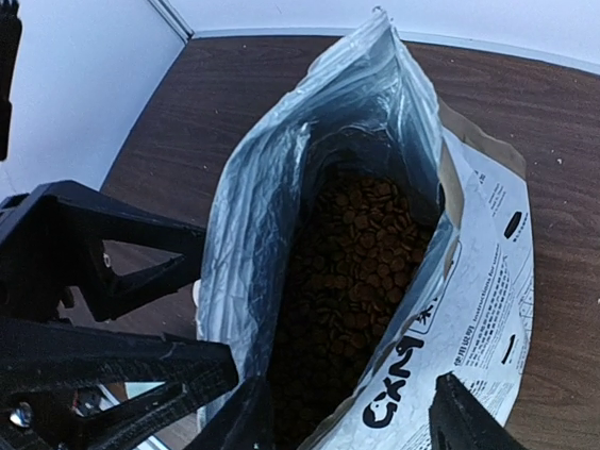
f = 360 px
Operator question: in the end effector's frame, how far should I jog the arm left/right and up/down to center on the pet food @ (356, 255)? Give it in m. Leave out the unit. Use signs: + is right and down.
[0.004, 0.023]

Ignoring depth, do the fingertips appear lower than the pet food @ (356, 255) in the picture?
yes

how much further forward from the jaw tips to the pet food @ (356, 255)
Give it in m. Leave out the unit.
0.110

